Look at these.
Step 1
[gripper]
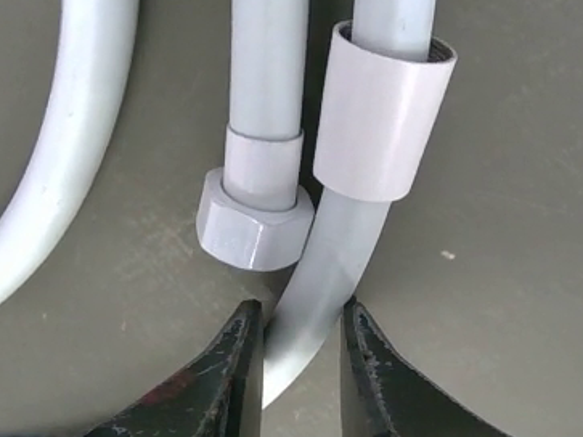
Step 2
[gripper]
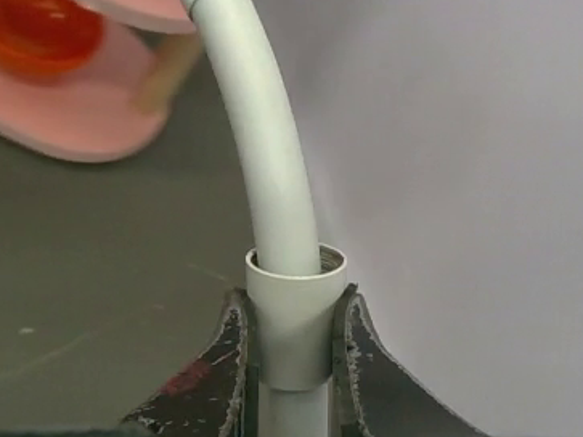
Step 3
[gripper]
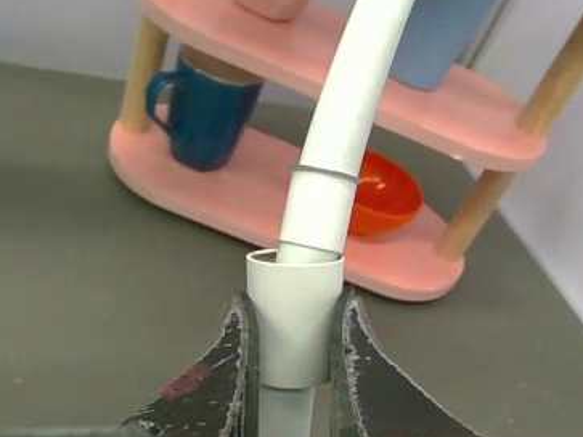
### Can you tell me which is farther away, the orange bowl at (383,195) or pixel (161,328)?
orange bowl at (383,195)

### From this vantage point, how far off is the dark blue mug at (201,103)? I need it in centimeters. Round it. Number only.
59

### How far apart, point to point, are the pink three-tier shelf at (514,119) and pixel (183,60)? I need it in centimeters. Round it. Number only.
31

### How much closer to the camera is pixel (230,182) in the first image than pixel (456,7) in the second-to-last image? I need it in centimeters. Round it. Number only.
43

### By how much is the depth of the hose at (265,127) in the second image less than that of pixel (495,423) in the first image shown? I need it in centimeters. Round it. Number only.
3

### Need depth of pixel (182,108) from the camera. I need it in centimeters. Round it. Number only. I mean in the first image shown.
14

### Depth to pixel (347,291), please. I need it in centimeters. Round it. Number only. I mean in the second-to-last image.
14

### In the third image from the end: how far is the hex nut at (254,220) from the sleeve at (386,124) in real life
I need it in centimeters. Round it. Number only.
4

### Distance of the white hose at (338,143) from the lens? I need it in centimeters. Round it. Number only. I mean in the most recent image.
15

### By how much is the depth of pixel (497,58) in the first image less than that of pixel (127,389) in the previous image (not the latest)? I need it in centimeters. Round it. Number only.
37

